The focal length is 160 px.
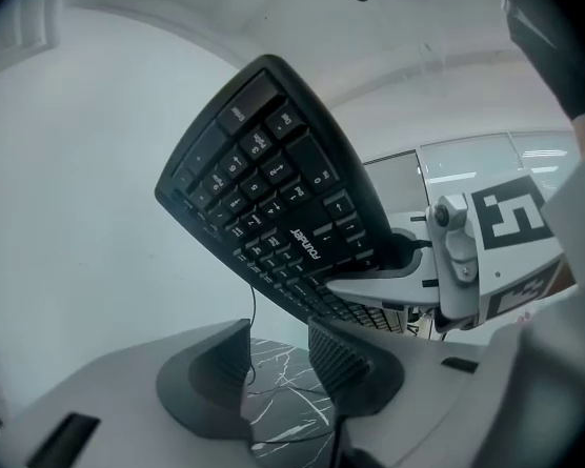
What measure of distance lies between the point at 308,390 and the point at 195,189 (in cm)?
58.4

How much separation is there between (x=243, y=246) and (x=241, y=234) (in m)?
0.01

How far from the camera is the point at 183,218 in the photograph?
0.427 feet

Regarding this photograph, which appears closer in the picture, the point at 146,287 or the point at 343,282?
the point at 343,282

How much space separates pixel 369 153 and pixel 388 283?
214.9cm

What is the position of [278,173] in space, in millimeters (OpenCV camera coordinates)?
(-10, -43, 109)

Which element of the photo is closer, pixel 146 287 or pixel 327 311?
pixel 327 311

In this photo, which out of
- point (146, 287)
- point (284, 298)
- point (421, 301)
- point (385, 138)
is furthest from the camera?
point (385, 138)

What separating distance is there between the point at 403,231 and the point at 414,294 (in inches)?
2.40

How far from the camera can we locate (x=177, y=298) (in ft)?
1.84

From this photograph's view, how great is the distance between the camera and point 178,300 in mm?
564

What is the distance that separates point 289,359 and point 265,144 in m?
0.72

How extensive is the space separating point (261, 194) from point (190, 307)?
0.75m

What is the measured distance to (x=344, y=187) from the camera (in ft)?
0.36

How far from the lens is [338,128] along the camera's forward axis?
9.5cm

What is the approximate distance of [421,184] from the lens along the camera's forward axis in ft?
5.13

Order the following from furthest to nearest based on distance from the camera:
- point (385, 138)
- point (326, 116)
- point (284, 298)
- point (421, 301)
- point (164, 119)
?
point (385, 138) → point (164, 119) → point (284, 298) → point (421, 301) → point (326, 116)

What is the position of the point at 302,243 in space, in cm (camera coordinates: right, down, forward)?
(0.9, 0.8, 13.6)

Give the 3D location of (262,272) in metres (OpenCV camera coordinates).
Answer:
(-0.031, 0.040, 0.158)

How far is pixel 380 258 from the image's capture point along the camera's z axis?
13.8 centimetres

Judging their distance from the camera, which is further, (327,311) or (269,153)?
(327,311)

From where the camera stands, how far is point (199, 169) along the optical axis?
0.355 ft

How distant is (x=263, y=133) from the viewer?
9.7 cm
